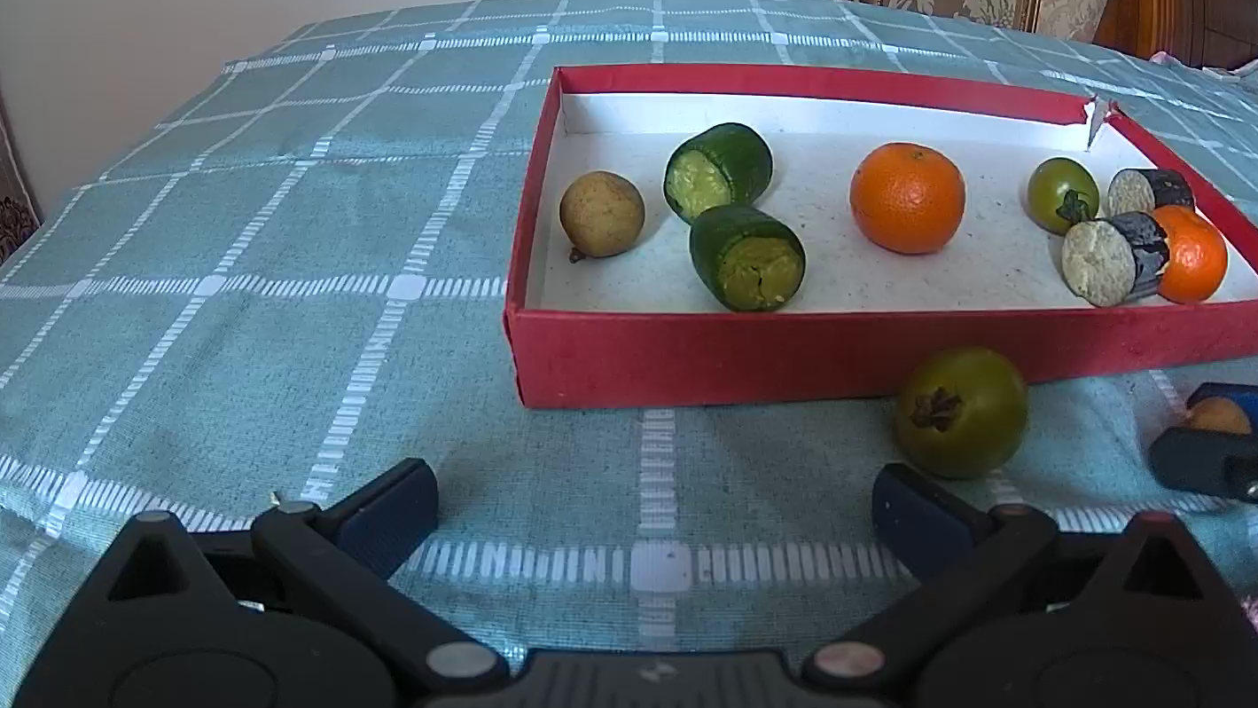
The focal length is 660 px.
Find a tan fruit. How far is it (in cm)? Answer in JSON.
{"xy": [601, 215], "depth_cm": 20.9}
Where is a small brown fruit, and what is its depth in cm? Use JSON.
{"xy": [1217, 414], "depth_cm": 13.6}
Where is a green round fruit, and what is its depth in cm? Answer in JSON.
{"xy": [1062, 192], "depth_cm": 23.4}
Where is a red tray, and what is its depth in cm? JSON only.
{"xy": [852, 361], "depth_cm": 16.1}
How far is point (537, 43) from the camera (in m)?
0.457
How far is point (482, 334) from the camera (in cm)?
19.8
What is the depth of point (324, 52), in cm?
45.8
